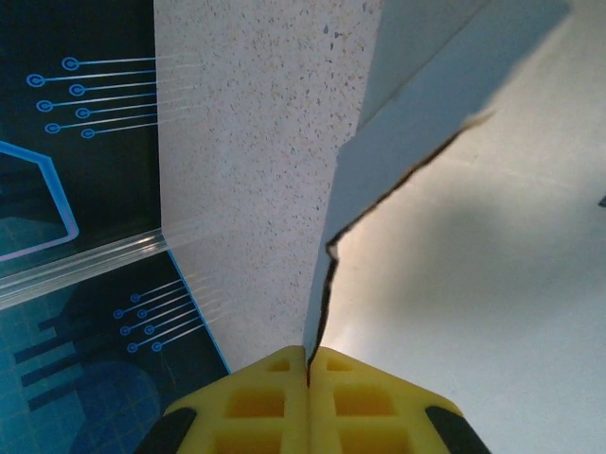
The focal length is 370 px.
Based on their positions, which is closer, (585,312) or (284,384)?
(284,384)

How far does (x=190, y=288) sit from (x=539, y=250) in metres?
0.65

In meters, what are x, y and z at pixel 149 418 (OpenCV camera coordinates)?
(-0.275, 0.333, 0.651)

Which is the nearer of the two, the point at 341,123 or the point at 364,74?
the point at 364,74

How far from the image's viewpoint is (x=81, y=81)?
1.474 feet

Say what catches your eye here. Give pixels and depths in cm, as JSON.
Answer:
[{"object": "box panel", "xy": [473, 265], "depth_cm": 16.8}]

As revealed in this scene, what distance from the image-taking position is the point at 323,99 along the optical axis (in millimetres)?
215

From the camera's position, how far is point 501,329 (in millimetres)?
172

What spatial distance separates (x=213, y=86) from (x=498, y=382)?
0.31 m

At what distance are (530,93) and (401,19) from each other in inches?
2.56

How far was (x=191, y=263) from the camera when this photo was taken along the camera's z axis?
0.63 meters

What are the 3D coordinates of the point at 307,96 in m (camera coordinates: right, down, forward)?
(0.002, -0.082, 0.226)

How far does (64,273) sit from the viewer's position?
70.7 centimetres

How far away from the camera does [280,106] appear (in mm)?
253

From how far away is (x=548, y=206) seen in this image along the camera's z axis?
0.14 m

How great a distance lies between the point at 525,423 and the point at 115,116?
563 mm

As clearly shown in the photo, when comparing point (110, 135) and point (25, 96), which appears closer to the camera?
point (25, 96)

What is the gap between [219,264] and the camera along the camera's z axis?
1.624 feet
